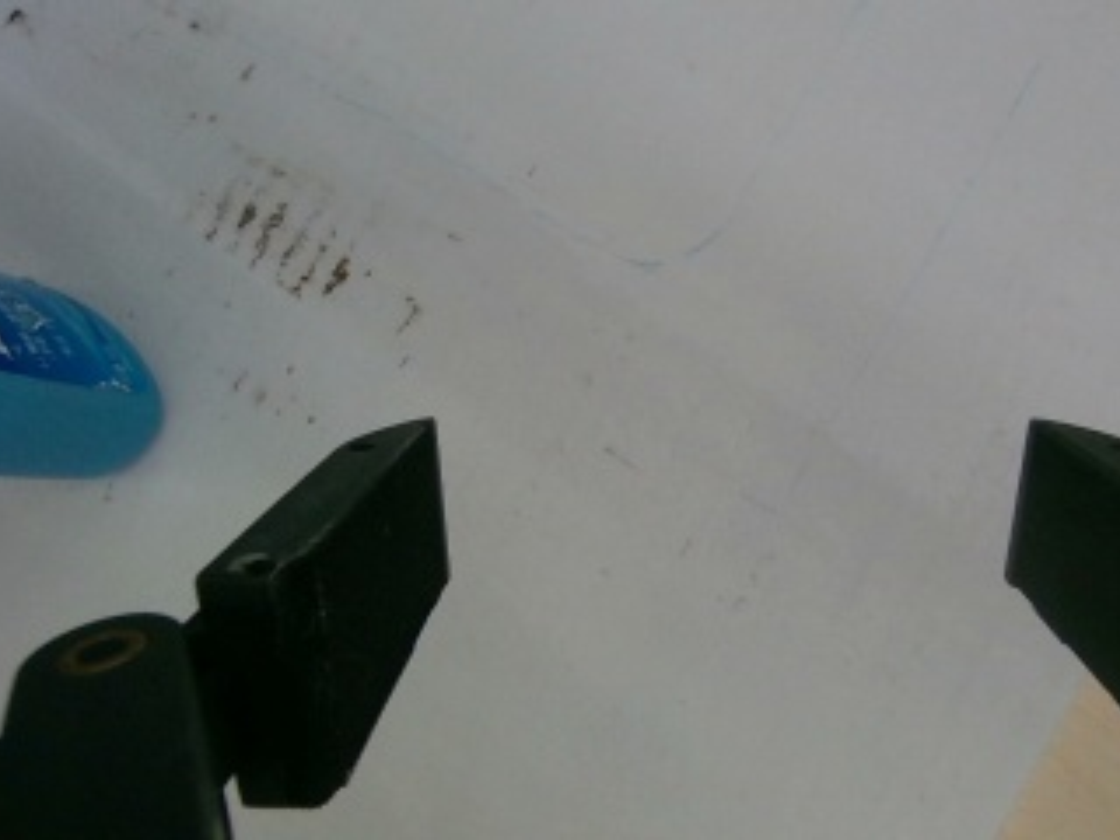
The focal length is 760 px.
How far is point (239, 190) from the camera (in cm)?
29.8
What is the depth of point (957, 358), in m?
0.278
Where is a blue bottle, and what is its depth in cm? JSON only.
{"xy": [36, 393], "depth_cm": 23.1}
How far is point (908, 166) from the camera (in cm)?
28.8
